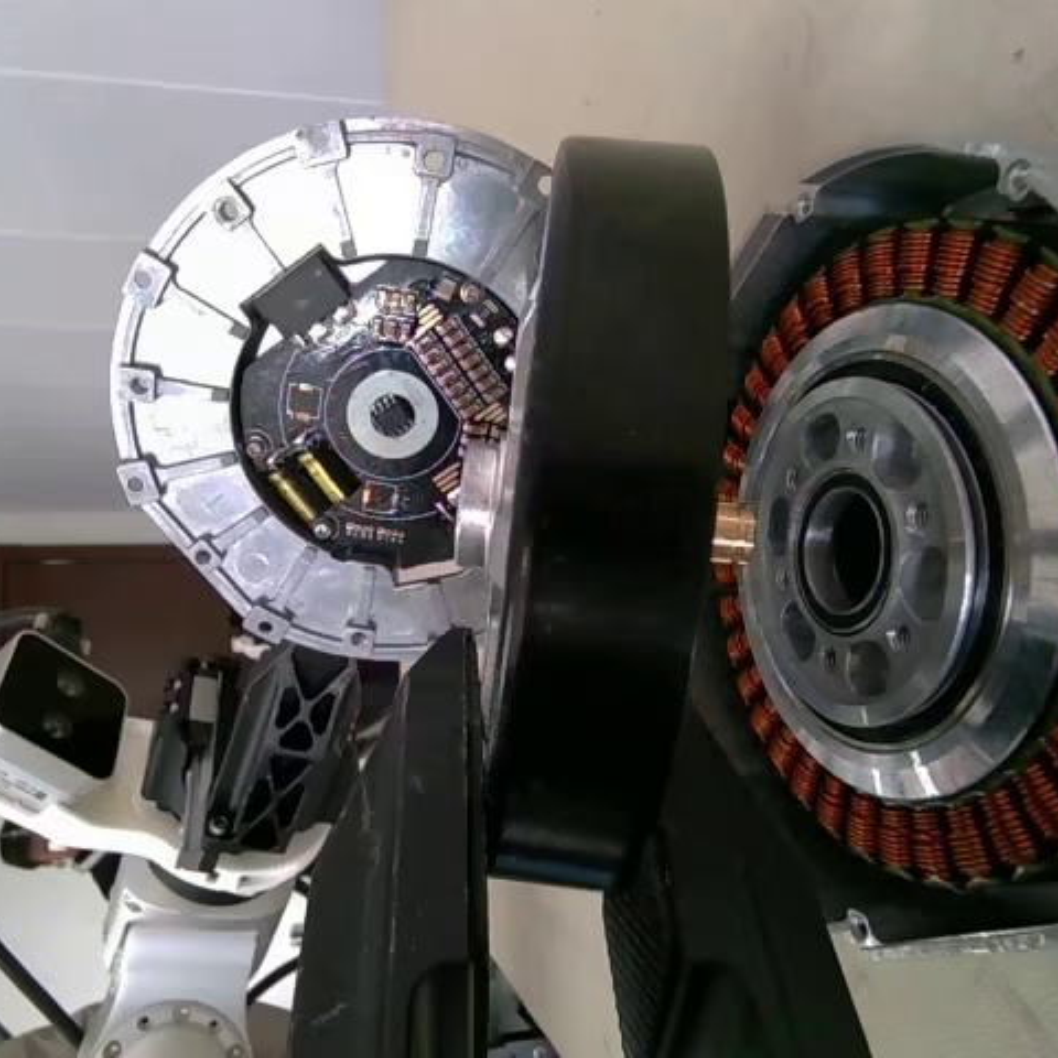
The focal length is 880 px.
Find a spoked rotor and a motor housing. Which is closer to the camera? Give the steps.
Spoked rotor: pixel (605, 508), depth ≈ 5.9 cm
Motor housing: pixel (922, 549), depth ≈ 10.7 cm
Depths: 5.9 < 10.7
Closer to the camera: spoked rotor
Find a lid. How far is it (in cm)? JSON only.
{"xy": [327, 384], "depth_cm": 13.7}
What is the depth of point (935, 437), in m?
0.105
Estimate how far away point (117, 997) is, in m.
0.284
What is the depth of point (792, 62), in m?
0.155
